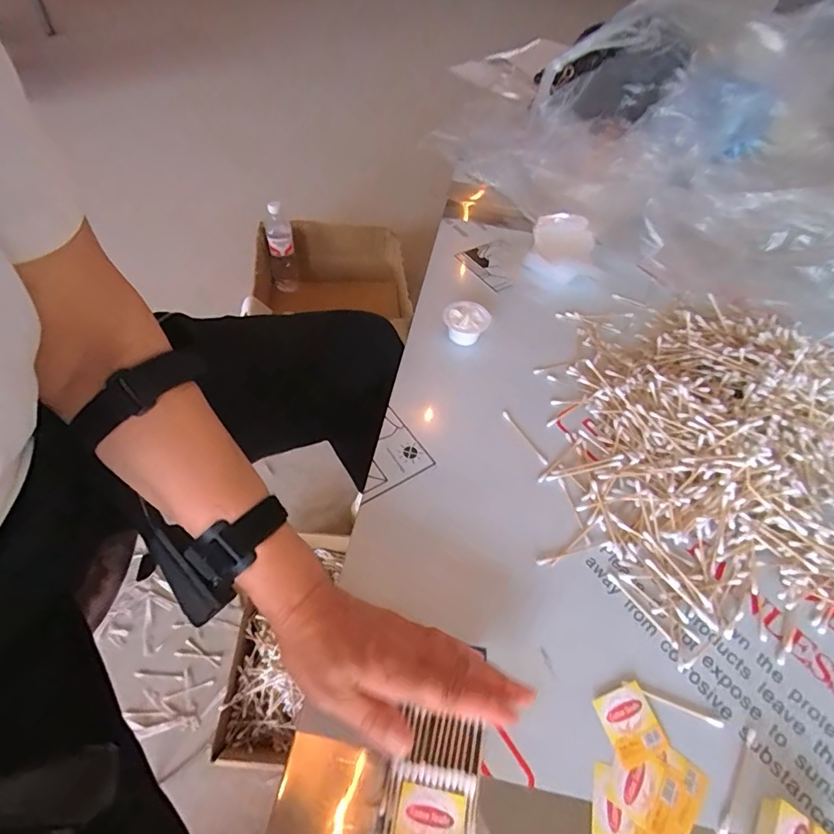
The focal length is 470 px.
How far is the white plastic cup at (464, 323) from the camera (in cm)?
55.8
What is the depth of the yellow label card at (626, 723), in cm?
33.4
